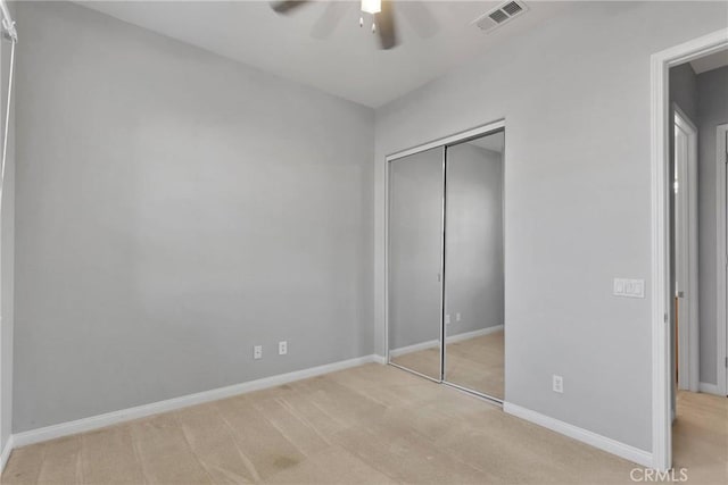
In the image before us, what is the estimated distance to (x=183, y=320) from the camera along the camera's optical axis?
2934 millimetres

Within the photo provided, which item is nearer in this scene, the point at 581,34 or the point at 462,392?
the point at 581,34

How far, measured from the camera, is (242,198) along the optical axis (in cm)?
327

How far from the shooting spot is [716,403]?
291 cm

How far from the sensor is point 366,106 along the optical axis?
4.19 metres

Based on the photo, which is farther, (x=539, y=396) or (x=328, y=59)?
(x=328, y=59)

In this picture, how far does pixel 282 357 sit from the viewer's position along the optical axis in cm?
348

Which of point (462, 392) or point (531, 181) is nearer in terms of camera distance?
point (531, 181)

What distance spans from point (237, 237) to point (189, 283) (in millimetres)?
548

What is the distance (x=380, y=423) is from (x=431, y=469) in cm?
63

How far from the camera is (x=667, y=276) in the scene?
2109 mm

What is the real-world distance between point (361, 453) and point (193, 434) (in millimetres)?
1182

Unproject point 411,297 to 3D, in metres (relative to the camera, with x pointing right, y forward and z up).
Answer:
(0.52, 3.99, -0.60)

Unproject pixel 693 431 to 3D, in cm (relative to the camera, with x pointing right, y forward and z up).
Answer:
(227, 250, -130)

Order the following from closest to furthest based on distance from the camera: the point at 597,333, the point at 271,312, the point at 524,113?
the point at 597,333 < the point at 524,113 < the point at 271,312

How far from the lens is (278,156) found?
3.49 meters

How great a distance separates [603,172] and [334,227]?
8.01 feet

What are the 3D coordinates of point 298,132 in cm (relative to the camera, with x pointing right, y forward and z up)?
(-66, 362, 111)

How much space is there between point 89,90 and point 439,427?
11.4ft

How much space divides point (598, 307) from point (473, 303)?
1296mm

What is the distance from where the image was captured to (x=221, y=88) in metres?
3.14

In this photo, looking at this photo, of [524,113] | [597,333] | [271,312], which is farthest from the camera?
[271,312]

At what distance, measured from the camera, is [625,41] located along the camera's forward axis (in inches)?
88.8
